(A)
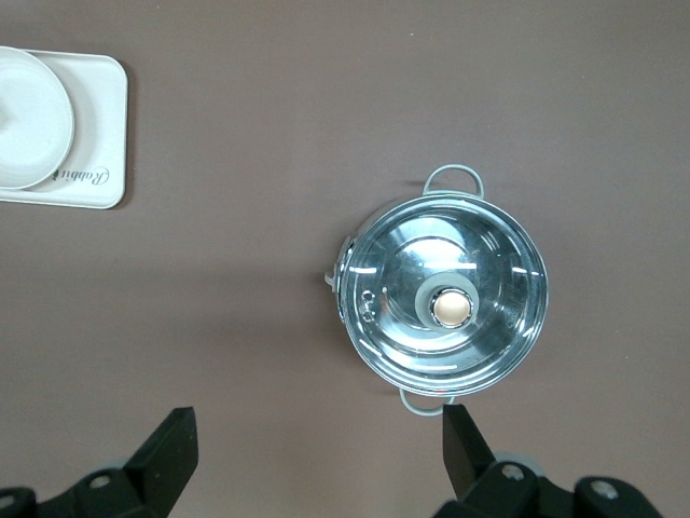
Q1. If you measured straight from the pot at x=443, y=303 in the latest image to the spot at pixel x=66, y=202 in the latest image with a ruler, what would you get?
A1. 57.5 cm

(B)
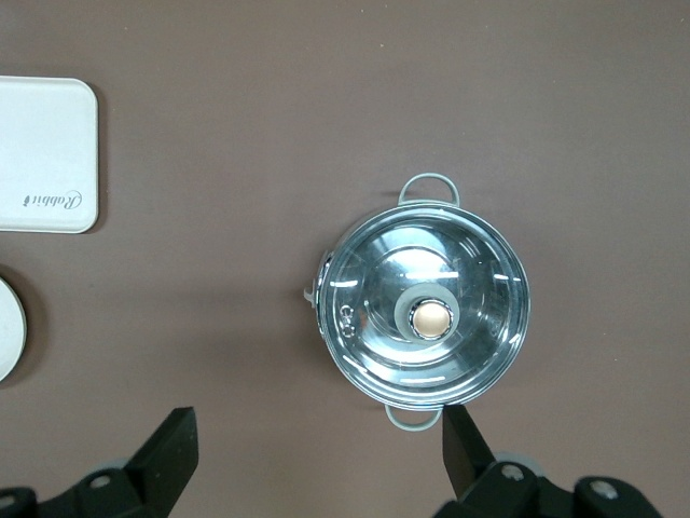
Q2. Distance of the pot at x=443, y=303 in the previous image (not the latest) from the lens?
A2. 43.6 cm

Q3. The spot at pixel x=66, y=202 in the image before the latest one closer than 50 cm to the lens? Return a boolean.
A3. false

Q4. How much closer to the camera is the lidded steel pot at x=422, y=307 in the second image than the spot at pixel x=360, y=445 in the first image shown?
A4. 21.9 cm

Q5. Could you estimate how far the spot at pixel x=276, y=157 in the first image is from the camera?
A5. 60.9 cm

